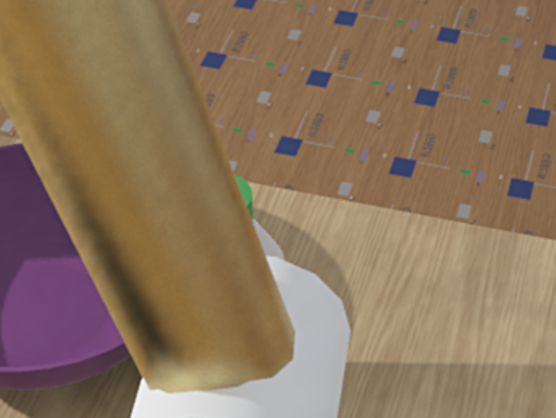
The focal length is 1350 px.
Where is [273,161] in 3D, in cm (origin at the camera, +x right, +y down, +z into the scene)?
(-0.7, -6.6, 191.7)

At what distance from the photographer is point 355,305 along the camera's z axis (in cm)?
78.2

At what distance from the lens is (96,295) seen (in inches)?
30.90

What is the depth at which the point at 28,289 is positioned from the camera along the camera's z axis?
0.788m

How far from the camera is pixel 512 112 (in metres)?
2.000

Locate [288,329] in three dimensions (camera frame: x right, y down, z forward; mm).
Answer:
(4, 49, 541)

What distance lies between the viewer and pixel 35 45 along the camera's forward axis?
0.421 metres

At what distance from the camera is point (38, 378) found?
0.682 m

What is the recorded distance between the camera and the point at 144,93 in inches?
17.42

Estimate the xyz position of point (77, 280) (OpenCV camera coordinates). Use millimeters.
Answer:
(-117, 42, 794)

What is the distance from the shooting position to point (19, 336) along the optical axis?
0.761 m

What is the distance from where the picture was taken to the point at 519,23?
217.1 cm
